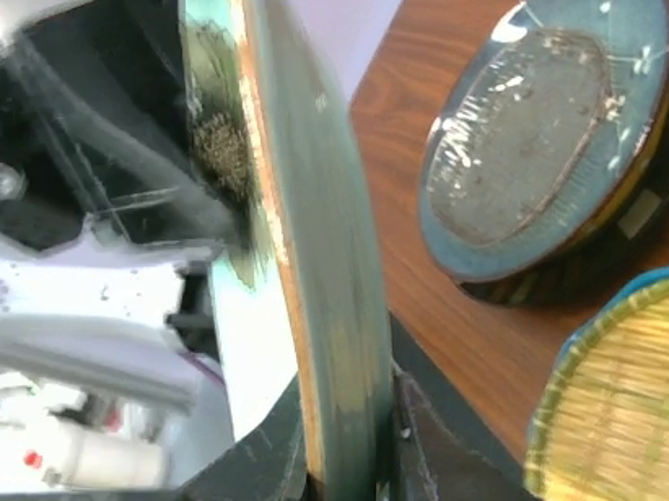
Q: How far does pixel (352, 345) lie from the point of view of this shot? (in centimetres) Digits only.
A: 10.6
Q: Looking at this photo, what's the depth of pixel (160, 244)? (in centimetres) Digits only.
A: 27.6
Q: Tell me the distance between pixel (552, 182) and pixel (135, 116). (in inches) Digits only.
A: 9.1
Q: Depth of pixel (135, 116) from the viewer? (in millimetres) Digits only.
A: 256
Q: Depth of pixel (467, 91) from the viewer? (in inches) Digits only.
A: 18.6
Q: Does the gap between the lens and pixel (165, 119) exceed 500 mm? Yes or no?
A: No.
